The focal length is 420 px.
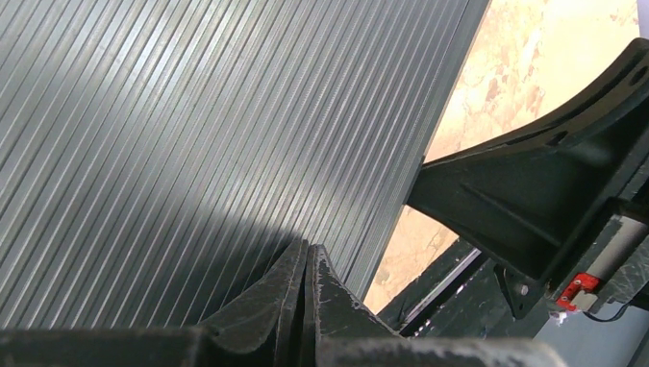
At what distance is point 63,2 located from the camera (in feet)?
0.348

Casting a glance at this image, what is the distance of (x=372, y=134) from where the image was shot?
165 millimetres

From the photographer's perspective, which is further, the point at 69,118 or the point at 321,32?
the point at 321,32

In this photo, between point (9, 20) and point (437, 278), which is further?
point (437, 278)

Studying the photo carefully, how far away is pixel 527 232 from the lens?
0.593ft

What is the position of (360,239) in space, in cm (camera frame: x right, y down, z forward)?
(1.4, 2.3, 16.8)

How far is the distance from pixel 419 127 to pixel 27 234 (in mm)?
142

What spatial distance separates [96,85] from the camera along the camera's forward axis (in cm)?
11.2

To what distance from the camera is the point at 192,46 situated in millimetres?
124

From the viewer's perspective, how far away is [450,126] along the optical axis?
0.331 metres

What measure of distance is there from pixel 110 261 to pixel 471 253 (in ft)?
1.049

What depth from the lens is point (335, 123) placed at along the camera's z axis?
0.508 ft

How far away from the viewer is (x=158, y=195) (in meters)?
0.125

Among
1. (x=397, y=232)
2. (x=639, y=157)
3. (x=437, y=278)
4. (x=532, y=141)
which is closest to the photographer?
(x=639, y=157)

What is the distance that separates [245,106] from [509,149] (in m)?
0.110

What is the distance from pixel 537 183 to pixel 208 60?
13.7 cm

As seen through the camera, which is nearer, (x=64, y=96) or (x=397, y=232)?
(x=64, y=96)

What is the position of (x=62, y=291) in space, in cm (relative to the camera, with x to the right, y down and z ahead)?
(-7.2, 3.0, 11.4)

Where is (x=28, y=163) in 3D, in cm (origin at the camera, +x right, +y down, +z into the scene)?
(-7.6, -0.5, 10.6)

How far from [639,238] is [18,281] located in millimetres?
198

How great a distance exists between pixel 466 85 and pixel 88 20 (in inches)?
11.40

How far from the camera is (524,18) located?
14.31 inches

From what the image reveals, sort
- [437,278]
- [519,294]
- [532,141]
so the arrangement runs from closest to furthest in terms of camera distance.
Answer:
[532,141], [437,278], [519,294]
